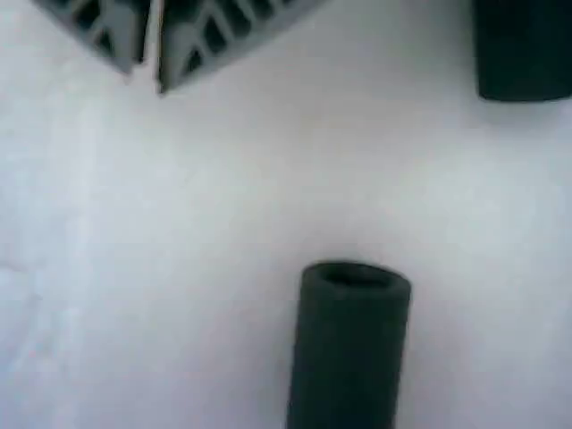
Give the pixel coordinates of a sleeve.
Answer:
[349, 344]

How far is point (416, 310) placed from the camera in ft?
0.501
